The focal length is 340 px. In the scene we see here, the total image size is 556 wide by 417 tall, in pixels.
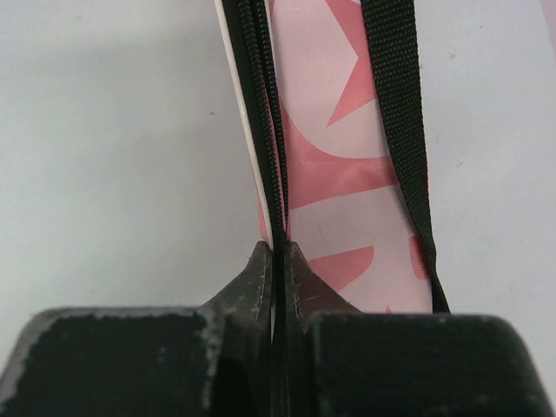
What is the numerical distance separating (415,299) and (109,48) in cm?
31.2

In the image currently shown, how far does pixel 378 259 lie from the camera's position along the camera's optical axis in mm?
292

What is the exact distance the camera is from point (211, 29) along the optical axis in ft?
0.793

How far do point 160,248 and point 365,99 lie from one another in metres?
0.196

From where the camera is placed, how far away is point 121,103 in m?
0.214

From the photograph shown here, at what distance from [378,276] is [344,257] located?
40 mm

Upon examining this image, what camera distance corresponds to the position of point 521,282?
1.253 feet

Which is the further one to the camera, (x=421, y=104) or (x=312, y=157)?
(x=421, y=104)

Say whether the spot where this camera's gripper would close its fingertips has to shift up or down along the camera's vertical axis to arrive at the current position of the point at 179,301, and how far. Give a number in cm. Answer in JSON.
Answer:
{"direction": "down", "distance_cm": 4.6}

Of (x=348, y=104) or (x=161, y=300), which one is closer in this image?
(x=161, y=300)

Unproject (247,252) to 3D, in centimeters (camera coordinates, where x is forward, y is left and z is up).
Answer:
(24.4, 2.3, -3.3)

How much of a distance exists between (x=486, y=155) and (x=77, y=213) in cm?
39.0

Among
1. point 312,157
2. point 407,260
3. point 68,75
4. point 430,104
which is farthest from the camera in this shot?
point 430,104

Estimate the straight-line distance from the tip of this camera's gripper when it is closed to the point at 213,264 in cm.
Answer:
9.7

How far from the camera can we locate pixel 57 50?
0.202 meters

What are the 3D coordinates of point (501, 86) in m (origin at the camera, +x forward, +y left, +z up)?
(0.388, -0.258, 0.139)

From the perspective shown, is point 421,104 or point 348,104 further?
point 421,104

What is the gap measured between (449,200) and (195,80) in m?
0.263

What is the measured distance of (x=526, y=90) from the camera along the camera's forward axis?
41.1 cm

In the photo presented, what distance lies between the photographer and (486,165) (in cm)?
36.6

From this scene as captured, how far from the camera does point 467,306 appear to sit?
33.9 centimetres

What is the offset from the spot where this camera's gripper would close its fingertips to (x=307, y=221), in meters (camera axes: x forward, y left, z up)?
(0.114, -0.022, 0.005)

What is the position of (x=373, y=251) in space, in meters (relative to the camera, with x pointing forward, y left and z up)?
(0.290, -0.080, -0.039)

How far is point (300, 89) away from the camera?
25.9 cm

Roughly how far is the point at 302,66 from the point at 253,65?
0.132m

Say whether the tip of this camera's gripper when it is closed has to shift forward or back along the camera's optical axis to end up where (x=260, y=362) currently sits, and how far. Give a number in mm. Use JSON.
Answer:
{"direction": "back", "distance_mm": 99}

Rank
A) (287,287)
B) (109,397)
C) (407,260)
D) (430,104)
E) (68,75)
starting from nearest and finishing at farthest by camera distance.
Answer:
(109,397) → (287,287) → (68,75) → (407,260) → (430,104)
